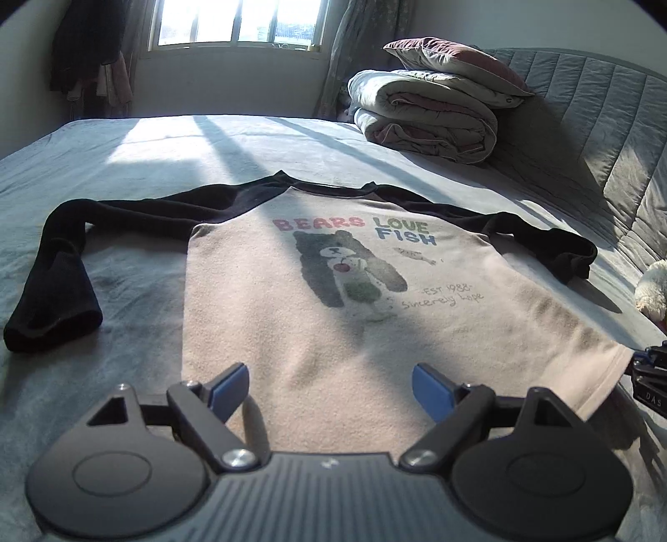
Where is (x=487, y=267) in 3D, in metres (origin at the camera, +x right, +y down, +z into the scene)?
(0.192, -0.033, 0.343)

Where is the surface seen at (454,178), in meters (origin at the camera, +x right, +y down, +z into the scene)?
(0.327, -0.302, 0.725)

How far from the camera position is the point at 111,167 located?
1.534 ft

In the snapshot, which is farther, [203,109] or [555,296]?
[203,109]

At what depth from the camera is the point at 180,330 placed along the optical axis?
194mm

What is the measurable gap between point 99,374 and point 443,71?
4.327 feet

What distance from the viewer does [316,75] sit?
1.939m

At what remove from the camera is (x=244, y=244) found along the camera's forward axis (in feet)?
0.965

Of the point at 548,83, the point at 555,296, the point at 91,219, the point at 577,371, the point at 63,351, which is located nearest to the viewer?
the point at 63,351

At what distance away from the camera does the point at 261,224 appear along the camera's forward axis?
0.332 meters

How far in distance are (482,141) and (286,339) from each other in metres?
1.112

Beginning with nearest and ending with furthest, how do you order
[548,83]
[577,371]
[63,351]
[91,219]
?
[63,351] < [577,371] < [91,219] < [548,83]

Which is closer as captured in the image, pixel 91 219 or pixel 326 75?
pixel 91 219

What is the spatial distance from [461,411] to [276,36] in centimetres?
270.2

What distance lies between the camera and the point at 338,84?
6.110ft

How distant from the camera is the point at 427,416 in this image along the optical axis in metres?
0.171

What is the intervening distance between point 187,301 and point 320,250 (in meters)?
0.143

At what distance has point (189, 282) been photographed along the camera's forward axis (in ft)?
0.765

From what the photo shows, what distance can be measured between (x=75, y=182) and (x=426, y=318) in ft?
1.955

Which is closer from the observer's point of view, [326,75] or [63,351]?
[63,351]

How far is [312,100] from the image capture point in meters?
2.059

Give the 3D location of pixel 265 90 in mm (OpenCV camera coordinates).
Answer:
(-473, -1528, 1948)

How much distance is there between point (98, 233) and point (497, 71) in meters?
1.245
